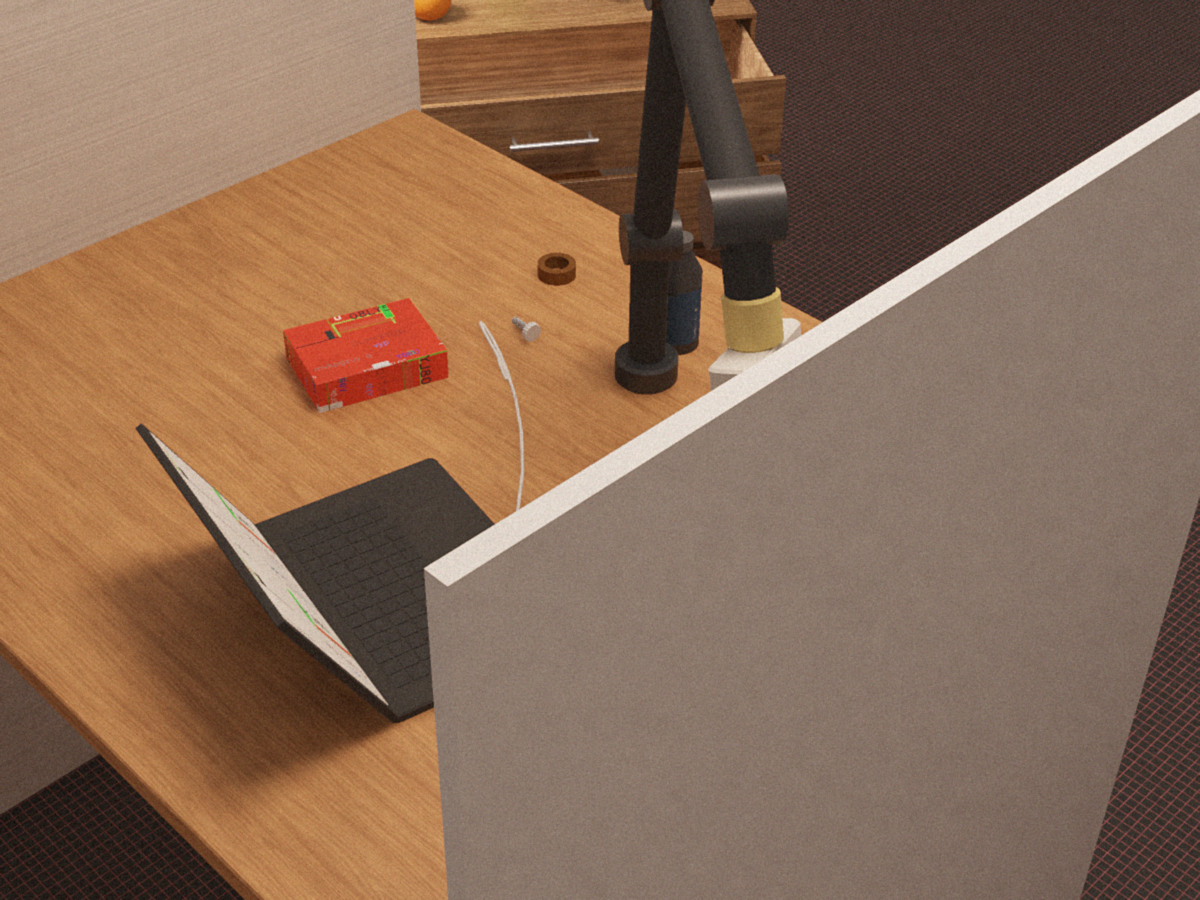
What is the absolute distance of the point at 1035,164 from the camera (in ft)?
14.009

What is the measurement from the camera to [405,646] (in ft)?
5.527

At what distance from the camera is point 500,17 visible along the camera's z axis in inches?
120.55

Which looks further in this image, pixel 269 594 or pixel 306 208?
pixel 306 208

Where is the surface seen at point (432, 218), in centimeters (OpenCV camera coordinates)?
(-22.9, -31.6, 234.3)

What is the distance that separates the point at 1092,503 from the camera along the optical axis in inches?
64.20

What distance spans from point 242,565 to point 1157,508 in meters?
0.933

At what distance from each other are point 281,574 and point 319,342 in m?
0.430

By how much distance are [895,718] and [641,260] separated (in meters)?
0.642

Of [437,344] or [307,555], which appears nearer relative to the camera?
[307,555]

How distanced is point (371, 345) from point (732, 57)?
1.414 metres

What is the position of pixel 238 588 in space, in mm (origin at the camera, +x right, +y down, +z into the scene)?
(-372, 142, 1766)

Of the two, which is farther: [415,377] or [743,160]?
[415,377]

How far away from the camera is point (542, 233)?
2315mm

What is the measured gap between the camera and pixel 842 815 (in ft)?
5.030

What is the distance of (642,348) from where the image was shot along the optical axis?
2007 millimetres

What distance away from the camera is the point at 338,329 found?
205.9 cm

